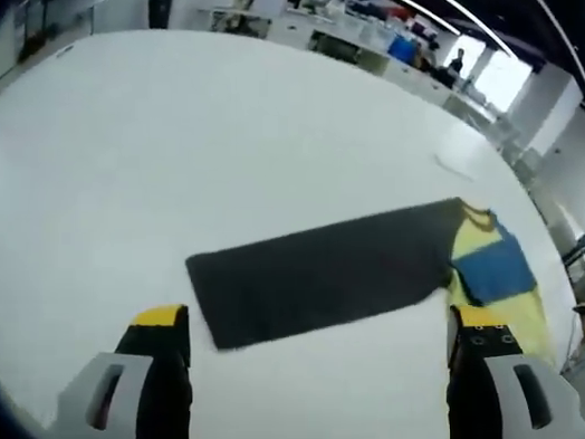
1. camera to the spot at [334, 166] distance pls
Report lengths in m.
It's roughly 0.339 metres from the lens.
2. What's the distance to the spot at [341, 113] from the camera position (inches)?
18.5 inches or so.
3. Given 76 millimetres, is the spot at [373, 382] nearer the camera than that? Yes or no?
No
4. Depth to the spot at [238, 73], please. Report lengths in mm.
That's 476 millimetres.
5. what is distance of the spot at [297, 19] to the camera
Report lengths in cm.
Roughly 164.4 centimetres from the viewpoint.
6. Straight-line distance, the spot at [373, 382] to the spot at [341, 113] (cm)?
Around 48.5 centimetres, point to point.
